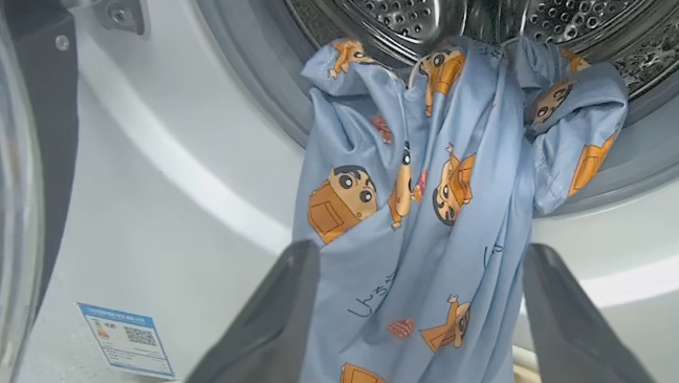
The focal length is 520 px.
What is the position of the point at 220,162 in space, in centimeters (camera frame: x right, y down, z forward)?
(-7.8, -1.9, 36.6)

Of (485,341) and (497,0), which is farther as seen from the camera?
(497,0)

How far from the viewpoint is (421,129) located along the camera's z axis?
324 mm

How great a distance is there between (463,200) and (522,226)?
0.139ft

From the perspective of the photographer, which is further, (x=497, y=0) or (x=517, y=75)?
(x=497, y=0)

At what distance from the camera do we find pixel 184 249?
0.409 metres

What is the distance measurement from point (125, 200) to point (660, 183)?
0.360 meters

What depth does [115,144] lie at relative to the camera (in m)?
0.352

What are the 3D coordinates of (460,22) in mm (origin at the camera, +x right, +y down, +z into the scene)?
(146, -206, 619)

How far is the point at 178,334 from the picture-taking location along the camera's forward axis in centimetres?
49.9

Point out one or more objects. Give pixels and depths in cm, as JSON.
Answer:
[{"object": "clothes", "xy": [424, 255], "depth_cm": 33.4}]

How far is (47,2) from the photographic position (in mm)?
256

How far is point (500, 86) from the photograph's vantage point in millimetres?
332

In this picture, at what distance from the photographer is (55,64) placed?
269mm

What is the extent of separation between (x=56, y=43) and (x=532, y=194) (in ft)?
0.868

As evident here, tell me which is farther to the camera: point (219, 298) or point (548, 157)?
point (219, 298)

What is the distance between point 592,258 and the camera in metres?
0.346

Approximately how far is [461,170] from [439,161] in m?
0.015
